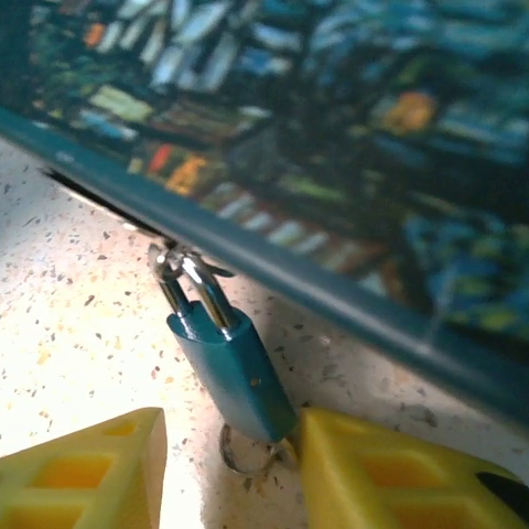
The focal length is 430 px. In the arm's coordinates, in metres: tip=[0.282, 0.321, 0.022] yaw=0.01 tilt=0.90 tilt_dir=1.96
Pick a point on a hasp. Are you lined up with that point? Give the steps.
Hasp: at (160, 262)
Going straight down, the gripper lands at: (231, 429)
Gap right in the picture ~ 0.002 m
Gap up in the picture ~ 0.027 m
Picture right, in the arm's axes = (cos(yaw), sin(yaw)) = (cos(0.01), sin(0.01)) = (1.000, 0.010)
Picture up, in the arm's axes = (-sin(yaw), cos(yaw)) = (-0.010, 1.000)
Move = gap right * picture right + gap up * picture up = 0.002 * (1.000, 0.010) + 0.027 * (-0.010, 1.000) = (0.002, 0.027) m
Goal = tip + move = (0.282, 0.321) + (0.002, 0.027) = (0.284, 0.348) m
Distance to move = sqrt(0.002**2 + 0.027**2) = 0.027 m
Lined up (within 0.02 m)? 0.027 >= 0.02, so no
